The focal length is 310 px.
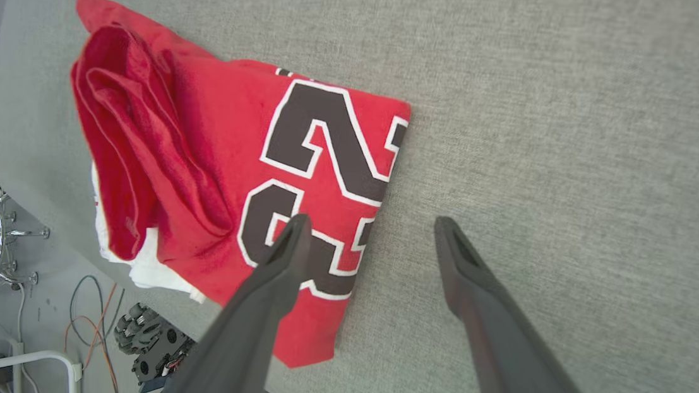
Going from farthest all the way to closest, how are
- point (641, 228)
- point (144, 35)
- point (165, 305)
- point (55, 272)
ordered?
1. point (55, 272)
2. point (165, 305)
3. point (144, 35)
4. point (641, 228)

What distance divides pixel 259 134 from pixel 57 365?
4.901 ft

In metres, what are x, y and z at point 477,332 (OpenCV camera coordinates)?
(0.030, 0.032, 0.072)

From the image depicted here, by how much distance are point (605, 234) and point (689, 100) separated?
0.058 m

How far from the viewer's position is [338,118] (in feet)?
0.467

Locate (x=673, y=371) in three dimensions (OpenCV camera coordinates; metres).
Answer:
(0.125, 0.068, 0.109)

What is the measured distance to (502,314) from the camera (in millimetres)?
69

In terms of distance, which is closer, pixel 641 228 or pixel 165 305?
pixel 641 228

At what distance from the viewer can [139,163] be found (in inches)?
6.29

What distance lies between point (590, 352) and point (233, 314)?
140 millimetres

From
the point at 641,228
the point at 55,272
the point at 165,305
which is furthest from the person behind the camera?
the point at 55,272

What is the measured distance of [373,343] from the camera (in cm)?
16.6

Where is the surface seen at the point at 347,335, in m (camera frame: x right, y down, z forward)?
(-0.001, 0.078, 0.173)

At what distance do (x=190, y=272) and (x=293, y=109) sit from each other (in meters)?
0.113

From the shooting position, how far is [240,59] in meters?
0.189

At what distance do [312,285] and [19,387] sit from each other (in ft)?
6.199

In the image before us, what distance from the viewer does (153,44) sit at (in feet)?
0.616

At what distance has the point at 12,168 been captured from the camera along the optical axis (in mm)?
393

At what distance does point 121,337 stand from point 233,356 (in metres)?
0.652

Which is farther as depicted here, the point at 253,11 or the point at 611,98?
the point at 253,11

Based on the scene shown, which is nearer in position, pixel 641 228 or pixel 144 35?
pixel 641 228

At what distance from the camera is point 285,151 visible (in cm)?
15.0

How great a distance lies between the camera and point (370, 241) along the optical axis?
0.161 m
